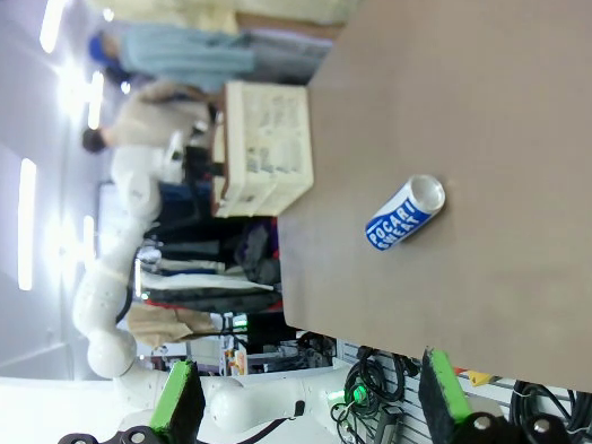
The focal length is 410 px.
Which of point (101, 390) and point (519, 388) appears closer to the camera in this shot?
point (519, 388)

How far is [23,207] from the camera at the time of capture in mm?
2676

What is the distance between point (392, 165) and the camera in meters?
0.608

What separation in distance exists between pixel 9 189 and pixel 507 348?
3.095 m

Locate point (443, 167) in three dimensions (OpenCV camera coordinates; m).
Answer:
(0.182, -0.068, 0.484)

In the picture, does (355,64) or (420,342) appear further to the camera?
(355,64)

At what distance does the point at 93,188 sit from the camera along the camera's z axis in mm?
4543

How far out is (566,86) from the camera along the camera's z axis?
0.291 meters

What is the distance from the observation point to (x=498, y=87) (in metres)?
0.376

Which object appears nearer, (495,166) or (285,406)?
(495,166)

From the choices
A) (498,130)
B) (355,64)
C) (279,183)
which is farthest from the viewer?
(279,183)

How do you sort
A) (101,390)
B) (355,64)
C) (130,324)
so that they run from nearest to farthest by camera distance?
(355,64), (101,390), (130,324)

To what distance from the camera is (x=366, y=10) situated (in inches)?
26.01

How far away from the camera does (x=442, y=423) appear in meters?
0.105

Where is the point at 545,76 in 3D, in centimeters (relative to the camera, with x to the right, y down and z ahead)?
(22.9, -13.6, 31.4)

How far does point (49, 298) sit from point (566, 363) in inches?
141.73

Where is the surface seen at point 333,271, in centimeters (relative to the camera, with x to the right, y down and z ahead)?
(7.9, 10.4, 85.3)

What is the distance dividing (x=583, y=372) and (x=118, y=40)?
2.486 metres

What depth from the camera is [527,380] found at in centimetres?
33.9

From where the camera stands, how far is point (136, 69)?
2242 mm

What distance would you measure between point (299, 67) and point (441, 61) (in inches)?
84.92

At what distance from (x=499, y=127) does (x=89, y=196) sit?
4918 millimetres

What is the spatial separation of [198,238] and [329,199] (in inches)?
54.75
